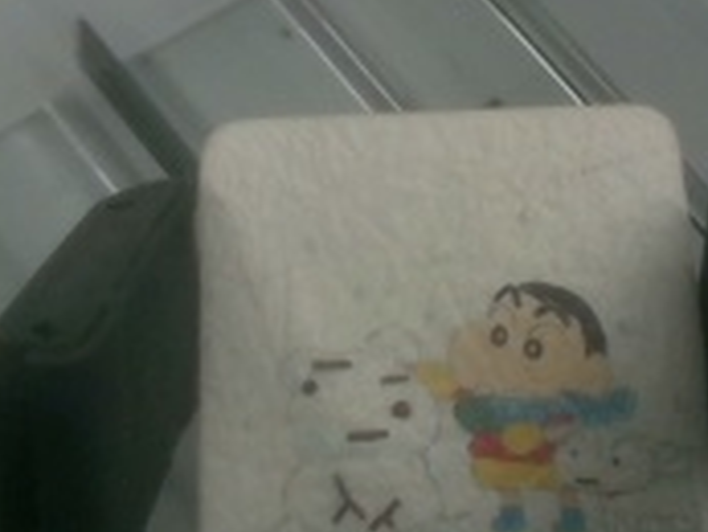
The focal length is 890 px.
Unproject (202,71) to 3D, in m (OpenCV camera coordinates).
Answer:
(-0.033, -0.042, 0.191)

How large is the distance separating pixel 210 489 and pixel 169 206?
0.094 feet

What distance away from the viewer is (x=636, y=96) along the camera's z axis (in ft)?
0.718

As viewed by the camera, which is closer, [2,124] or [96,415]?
[96,415]

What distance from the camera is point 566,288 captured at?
0.093m

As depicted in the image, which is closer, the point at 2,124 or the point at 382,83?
the point at 2,124

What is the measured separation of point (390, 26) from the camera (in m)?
0.196

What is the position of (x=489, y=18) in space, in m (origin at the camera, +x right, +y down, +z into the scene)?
(0.027, -0.049, 0.171)

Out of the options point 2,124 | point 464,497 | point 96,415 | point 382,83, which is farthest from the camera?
point 382,83

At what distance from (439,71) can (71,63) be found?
0.254 ft

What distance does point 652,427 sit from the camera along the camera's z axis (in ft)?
0.295

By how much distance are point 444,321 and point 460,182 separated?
1.5 cm

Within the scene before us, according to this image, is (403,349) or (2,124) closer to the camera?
(403,349)

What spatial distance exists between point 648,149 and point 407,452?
1.62 inches

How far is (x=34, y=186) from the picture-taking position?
0.178 metres

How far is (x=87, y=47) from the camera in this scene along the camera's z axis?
169 millimetres

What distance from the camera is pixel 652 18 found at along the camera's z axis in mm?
228

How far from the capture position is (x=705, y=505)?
0.289ft

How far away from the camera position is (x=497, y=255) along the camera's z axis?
94 millimetres

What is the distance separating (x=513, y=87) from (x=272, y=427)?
109 mm

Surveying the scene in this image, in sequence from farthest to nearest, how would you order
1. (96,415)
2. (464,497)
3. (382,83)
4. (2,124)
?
1. (382,83)
2. (2,124)
3. (464,497)
4. (96,415)

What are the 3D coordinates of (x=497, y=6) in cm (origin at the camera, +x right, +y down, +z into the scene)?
(2.8, -5.0, 16.8)
